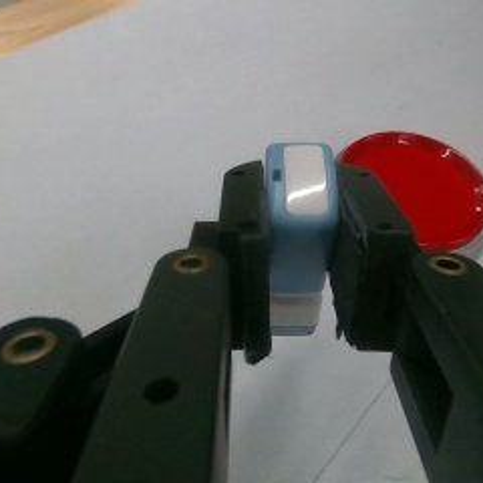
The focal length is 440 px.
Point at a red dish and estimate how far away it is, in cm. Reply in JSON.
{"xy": [425, 192], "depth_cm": 20.8}
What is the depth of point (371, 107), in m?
0.262
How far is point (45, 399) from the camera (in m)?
0.052
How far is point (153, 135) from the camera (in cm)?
23.5
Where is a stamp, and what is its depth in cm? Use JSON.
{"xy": [298, 214], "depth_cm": 9.9}
